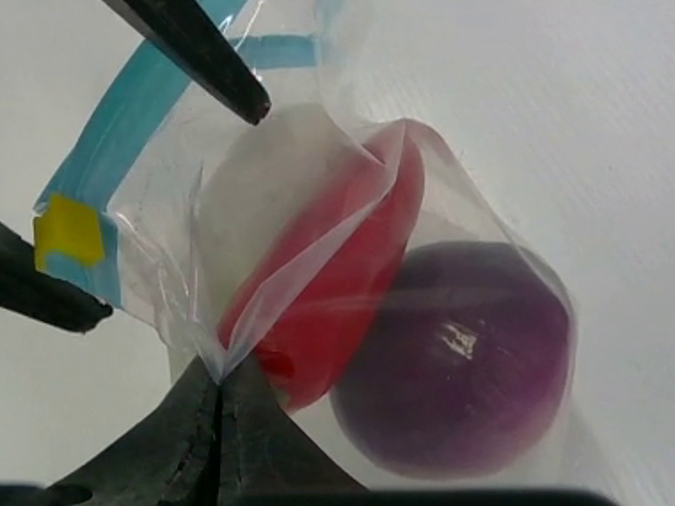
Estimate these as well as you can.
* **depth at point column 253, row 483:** 8 cm
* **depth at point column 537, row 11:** 41 cm
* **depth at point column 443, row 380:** 17 cm
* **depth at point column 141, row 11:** 11 cm
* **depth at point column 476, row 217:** 38 cm
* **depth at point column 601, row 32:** 39 cm
